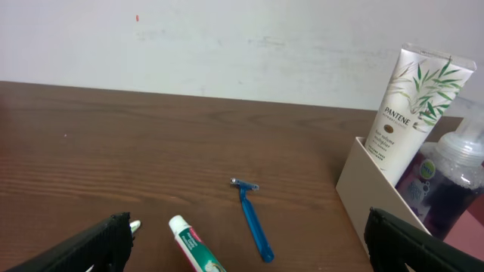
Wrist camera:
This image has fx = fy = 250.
what sideways move puts the gripper in line with the bottle near x=441, y=182? Don't use digits.
=> Right twenty-one centimetres.
what sideways move puts the gripper in line with the tube near x=431, y=75? Don't use digits.
=> Right eighteen centimetres.
Using the camera on my hand, how far up or down is the tube near x=431, y=75 from where I point? Don't use digits.
=> Up two centimetres.
From the fingertips, how far forward (along the gripper axis) is the tube near x=431, y=75? Don't use digits.
=> Seventeen centimetres.
Depth of the blue razor from the viewer? Don't use digits.
=> Thirty-five centimetres.
remaining fingertip advance to the bottle near x=441, y=182? Don't use digits.
=> Fourteen centimetres.
